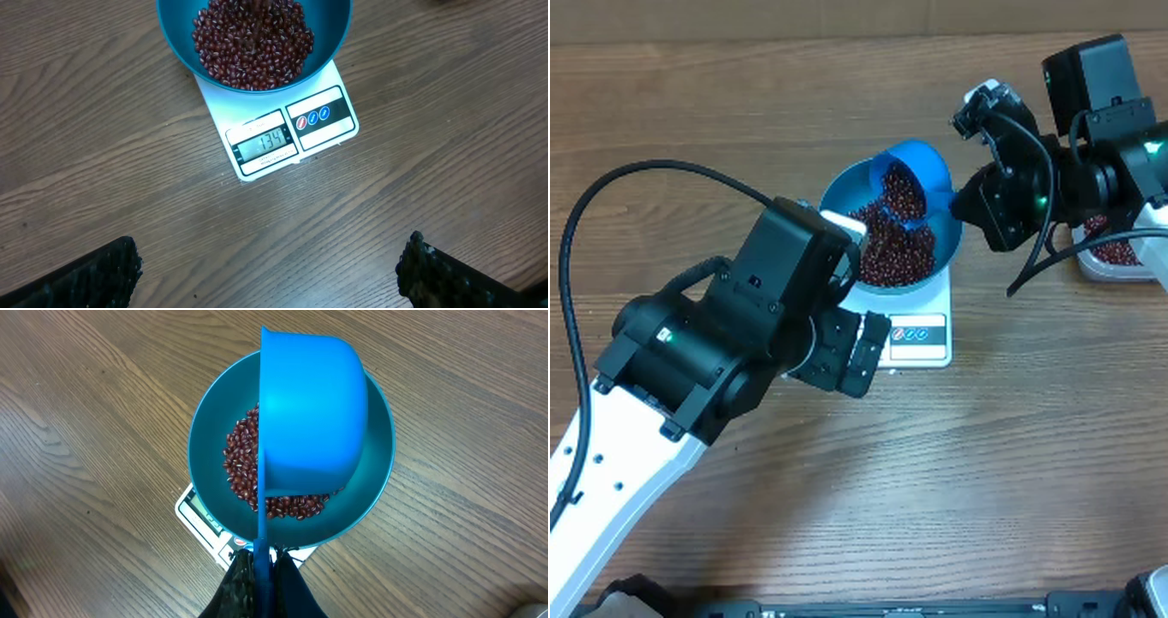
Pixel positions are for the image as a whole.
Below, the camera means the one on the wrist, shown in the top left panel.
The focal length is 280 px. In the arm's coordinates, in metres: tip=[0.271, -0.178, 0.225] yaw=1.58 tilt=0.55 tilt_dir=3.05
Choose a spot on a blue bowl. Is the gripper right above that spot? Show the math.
Blue bowl: at (336, 34)
Where the gripper would land: (260, 200)
Gap right in the picture ≈ 0.067 m
Gap up in the picture ≈ 0.162 m
Picture right, in the arm's axes = (cos(yaw), sin(yaw)) = (cos(1.58), sin(1.58)) = (-0.009, 1.000)
Picture up, in the arm's axes = (-sin(yaw), cos(yaw)) = (-1.000, -0.009)
Move = gap right × picture right + gap up × picture up = 0.067 × (-0.009, 1.000) + 0.162 × (-1.000, -0.009) = (-0.163, 0.066) m
Target = tip + move = (0.271, -0.178) + (-0.163, 0.066) = (0.108, -0.112) m
Length of the move = √((-0.163)² + 0.066²) = 0.176 m
Lined up (within 0.02 m)? 0.176 ≥ 0.02, so no
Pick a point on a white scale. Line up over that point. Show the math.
White scale: at (291, 143)
Where the gripper would land: (260, 200)
Gap right in the picture ≈ 0.034 m
Gap up in the picture ≈ 0.067 m
Picture right, in the arm's axes = (cos(yaw), sin(yaw)) = (cos(1.58), sin(1.58)) = (-0.009, 1.000)
Picture up, in the arm's axes = (-sin(yaw), cos(yaw)) = (-1.000, -0.009)
Move = gap right × picture right + gap up × picture up = 0.034 × (-0.009, 1.000) + 0.067 × (-1.000, -0.009) = (-0.067, 0.033) m
Target = tip + move = (0.271, -0.178) + (-0.067, 0.033) = (0.204, -0.145) m
Length of the move = √((-0.067)² + 0.033²) = 0.075 m
Already lined up (within 0.02 m)? 0.075 ≥ 0.02, so no
